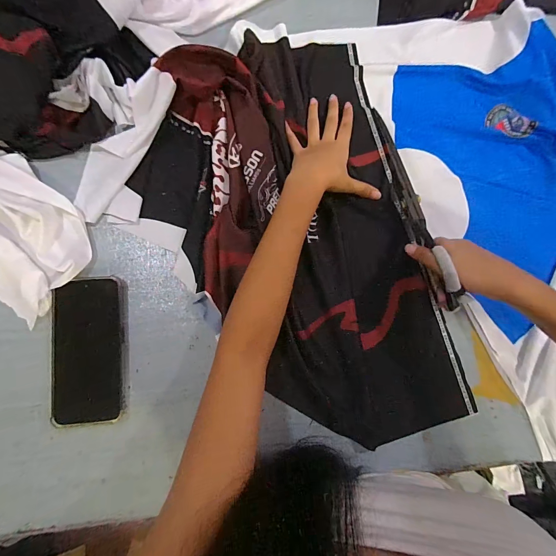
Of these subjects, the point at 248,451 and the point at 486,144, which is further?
the point at 486,144

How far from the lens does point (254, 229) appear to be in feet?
1.323

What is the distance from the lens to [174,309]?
39.5cm

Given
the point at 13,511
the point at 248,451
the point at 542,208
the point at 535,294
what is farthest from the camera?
the point at 542,208

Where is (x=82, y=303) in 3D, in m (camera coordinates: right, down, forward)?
(-0.238, 0.031, 0.378)

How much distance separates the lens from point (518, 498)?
0.940m

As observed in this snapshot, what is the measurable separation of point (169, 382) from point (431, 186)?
445mm

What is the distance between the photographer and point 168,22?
42.9 cm

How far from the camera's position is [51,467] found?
1.193 feet

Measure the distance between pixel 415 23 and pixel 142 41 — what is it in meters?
0.396

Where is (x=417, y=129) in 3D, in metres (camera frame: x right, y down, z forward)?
(0.210, -0.225, 0.470)

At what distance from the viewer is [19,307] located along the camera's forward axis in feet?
1.239

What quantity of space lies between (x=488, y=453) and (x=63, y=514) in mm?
526

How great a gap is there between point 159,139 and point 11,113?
0.163m

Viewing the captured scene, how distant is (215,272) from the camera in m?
0.389

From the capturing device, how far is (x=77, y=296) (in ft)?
1.237

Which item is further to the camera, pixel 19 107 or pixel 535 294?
pixel 19 107

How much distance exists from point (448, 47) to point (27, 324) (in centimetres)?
70.2

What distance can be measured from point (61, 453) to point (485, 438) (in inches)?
20.74

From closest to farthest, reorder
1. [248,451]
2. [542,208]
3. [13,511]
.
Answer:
1. [248,451]
2. [13,511]
3. [542,208]

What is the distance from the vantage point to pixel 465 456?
394mm

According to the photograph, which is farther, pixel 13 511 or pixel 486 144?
pixel 486 144

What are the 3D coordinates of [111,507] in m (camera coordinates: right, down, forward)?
(-0.196, 0.269, 0.364)
